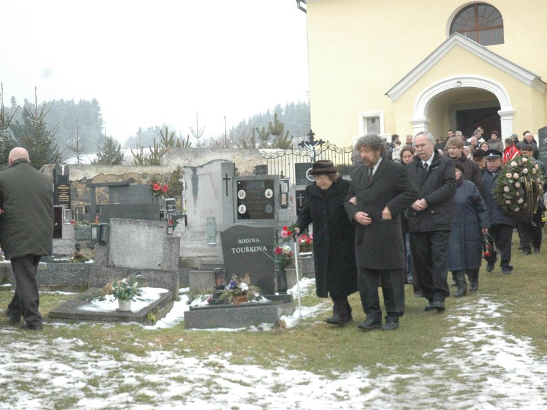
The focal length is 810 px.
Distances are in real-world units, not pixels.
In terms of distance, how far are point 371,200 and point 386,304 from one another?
1.03 meters

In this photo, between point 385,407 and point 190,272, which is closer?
point 385,407

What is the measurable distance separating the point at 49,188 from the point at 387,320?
11.9ft

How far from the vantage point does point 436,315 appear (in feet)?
27.8

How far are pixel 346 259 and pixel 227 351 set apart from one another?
1657 mm

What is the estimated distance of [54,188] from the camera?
65.3 feet

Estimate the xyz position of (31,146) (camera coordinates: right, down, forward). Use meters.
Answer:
(-10.65, -2.60, 35.58)

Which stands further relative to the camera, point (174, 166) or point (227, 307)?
point (174, 166)

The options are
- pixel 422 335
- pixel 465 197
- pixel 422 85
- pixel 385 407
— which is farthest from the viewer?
pixel 422 85

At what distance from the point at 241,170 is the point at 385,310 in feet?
64.3

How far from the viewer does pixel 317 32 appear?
2949cm

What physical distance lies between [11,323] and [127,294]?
1.30 meters

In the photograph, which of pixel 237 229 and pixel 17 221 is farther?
pixel 237 229

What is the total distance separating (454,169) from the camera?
8.64m

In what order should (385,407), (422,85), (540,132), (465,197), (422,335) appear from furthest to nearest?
1. (422,85)
2. (540,132)
3. (465,197)
4. (422,335)
5. (385,407)

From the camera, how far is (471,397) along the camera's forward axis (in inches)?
220

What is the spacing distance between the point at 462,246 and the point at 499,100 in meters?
16.9

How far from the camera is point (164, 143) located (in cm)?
4146

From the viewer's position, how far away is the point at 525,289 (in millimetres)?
9790

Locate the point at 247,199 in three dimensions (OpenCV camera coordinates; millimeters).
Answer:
(-417, -94, 12738)

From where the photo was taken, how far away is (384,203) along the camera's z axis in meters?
7.73

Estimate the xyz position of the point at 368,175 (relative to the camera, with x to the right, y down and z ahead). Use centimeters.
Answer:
(92, -28, 785)

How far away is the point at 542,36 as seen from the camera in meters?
26.2
